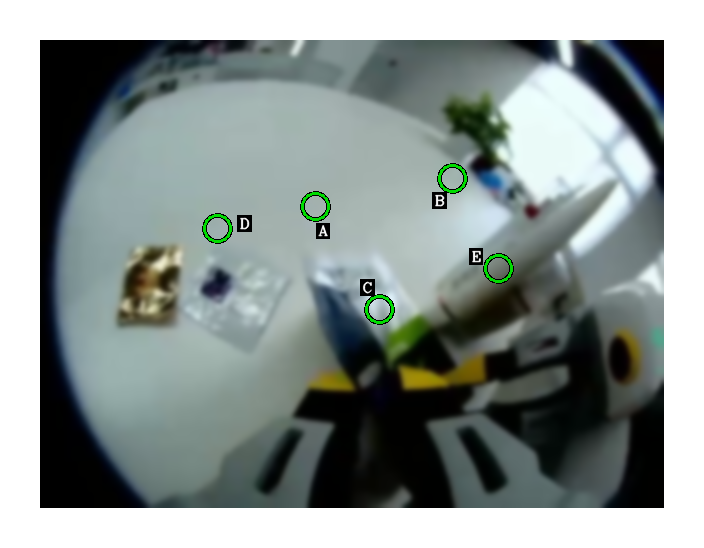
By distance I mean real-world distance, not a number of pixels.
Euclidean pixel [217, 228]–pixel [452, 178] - 0.564 meters
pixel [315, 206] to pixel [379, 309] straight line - 0.119 meters
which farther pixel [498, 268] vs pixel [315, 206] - pixel [315, 206]
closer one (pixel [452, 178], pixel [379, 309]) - pixel [379, 309]
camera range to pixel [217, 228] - 0.131 meters
